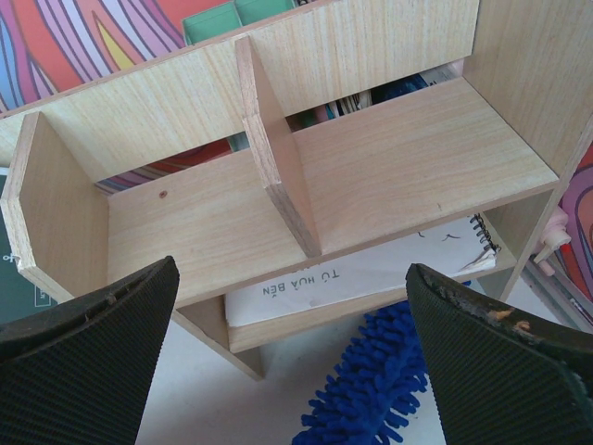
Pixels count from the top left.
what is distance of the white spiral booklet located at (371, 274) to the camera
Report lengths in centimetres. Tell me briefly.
That's 38.1 cm.

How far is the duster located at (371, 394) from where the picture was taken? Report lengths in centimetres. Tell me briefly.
That's 34.1 cm.

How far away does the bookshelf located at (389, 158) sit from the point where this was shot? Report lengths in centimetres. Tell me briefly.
The bookshelf located at (389, 158) sits about 31.8 cm away.

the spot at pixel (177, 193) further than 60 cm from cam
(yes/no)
no

